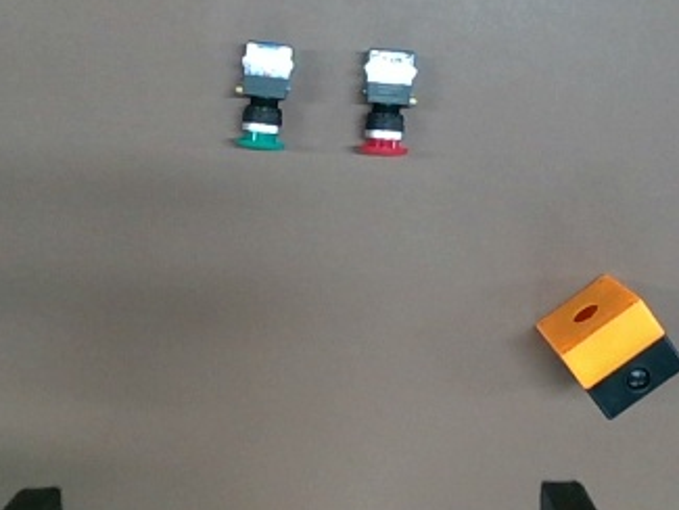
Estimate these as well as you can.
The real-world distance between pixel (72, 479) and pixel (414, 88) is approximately 16.8 inches.
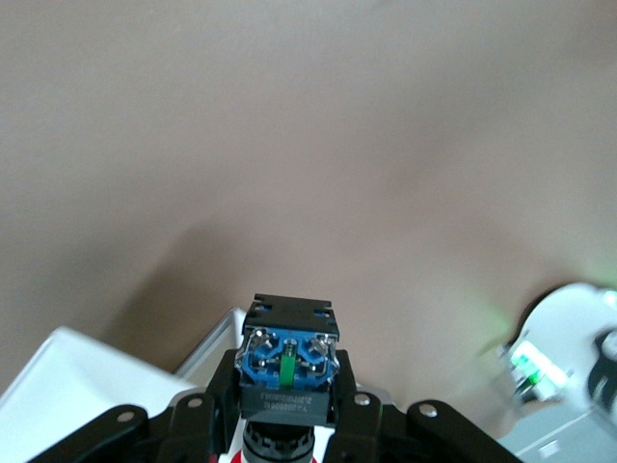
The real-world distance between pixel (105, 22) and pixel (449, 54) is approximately 13.3 inches.
